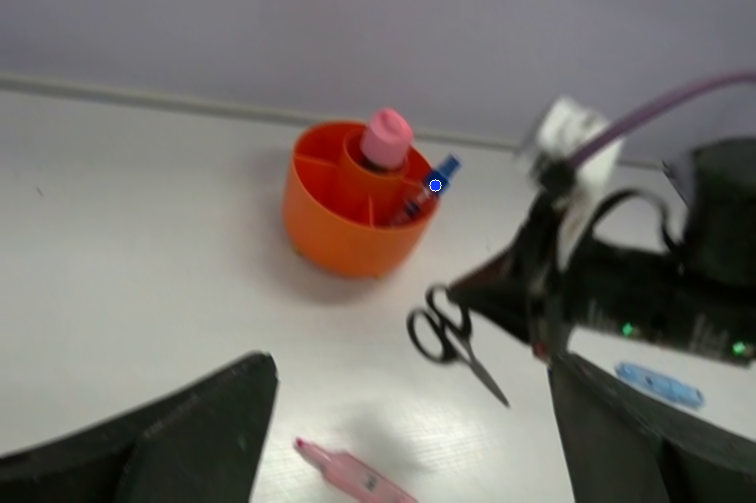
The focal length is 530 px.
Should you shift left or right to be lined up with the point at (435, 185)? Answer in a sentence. The side of the gripper that the point at (435, 185) is on is the right.
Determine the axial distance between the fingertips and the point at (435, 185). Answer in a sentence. Ignoring sideways offset, the point at (435, 185) is ahead of the fingertips along the gripper's pointing direction by 329 millimeters.
